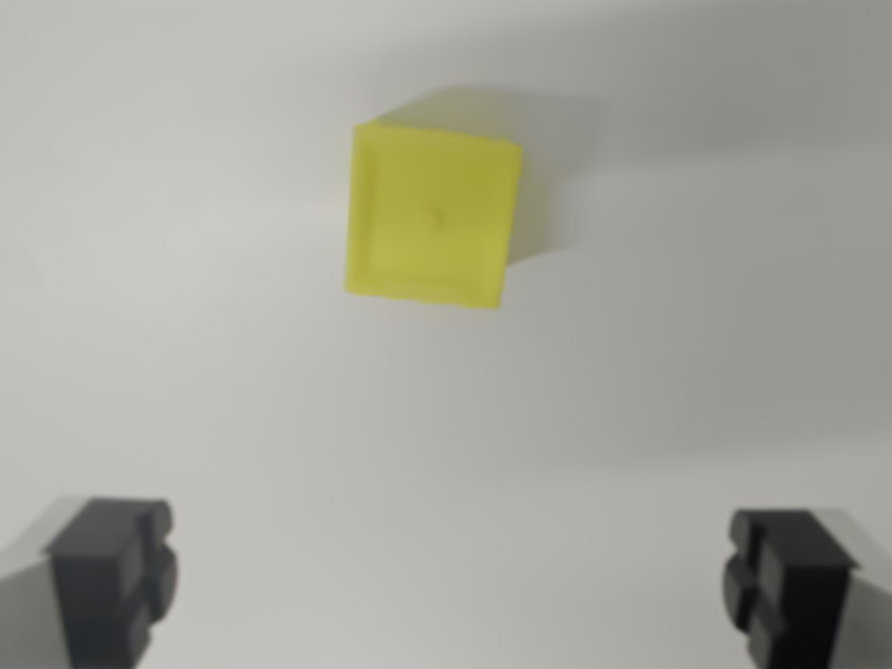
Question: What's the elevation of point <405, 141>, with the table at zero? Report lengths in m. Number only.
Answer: 0.053

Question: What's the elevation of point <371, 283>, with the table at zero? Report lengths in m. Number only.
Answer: 0.053

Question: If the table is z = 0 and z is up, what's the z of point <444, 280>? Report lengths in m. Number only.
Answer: 0.051

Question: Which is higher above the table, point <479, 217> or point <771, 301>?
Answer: point <479, 217>

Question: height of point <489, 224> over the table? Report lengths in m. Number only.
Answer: 0.051

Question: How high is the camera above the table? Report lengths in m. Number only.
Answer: 0.280

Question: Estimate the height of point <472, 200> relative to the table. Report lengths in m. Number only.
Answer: 0.051

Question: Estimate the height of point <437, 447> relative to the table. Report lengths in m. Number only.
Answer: 0.000

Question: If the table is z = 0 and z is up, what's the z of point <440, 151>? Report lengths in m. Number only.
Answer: 0.052

